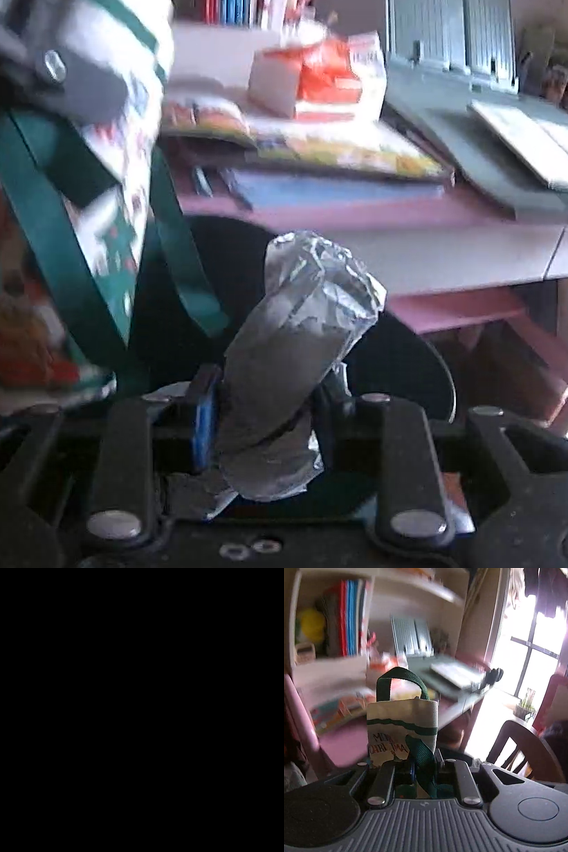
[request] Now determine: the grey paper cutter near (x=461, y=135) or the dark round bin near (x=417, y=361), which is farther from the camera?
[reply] the grey paper cutter
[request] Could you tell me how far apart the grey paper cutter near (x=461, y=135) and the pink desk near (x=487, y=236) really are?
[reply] 15.2 centimetres
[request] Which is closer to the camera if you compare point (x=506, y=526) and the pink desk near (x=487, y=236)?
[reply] point (x=506, y=526)
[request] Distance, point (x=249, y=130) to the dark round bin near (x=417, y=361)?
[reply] 25.8 centimetres
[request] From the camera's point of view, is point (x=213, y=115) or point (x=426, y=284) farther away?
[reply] point (x=426, y=284)
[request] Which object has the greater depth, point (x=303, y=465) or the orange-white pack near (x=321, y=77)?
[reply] the orange-white pack near (x=321, y=77)
